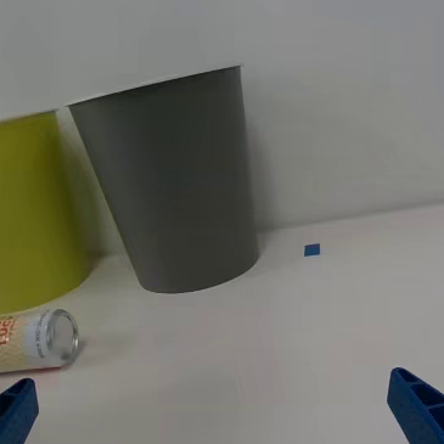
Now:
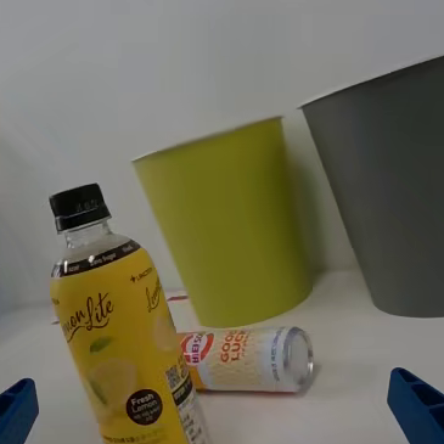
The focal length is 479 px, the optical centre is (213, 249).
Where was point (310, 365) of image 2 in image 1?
[75, 341]
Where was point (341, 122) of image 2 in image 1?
[100, 125]
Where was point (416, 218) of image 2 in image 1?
[166, 211]
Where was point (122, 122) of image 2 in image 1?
out of view
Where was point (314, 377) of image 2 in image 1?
[79, 352]
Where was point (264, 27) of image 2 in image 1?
[37, 19]
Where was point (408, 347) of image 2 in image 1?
[159, 319]
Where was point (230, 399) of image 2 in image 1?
[0, 380]
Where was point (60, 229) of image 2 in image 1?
out of view
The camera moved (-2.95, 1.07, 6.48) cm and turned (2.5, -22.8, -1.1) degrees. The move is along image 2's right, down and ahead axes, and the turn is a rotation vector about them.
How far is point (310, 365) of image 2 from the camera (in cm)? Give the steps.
Match in image 1: (75, 341)
Lens distortion: small
Corrected for the turn = (75, 341) rotated by (-2.5, 22.8, 1.1) degrees = (267, 359)
Parallax in x = 267 - 310 = -43 px
Pixels from centre = 267 - 213 = 54 px
Depth = (focal length * move right - pixels from centre * move ahead) / parallax = (479 * (-2.95) - 54 * 6.48) / (-43) = (-1413.05 - 349.92) / (-43) = -1762.97 / (-43) = 41.0 cm
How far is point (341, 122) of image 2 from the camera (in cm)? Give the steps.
Match in image 1: (100, 125)
Lens distortion: small
Corrected for the turn = (100, 125) rotated by (-2.5, 22.8, 1.1) degrees = (296, 148)
Parallax in x = 296 - 341 = -45 px
Pixels from centre = 296 - 213 = 83 px
Depth = (focal length * move right - pixels from centre * move ahead) / parallax = (479 * (-2.95) - 83 * 6.48) / (-45) = (-1413.05 - 537.84) / (-45) = -1950.89 / (-45) = 43.4 cm
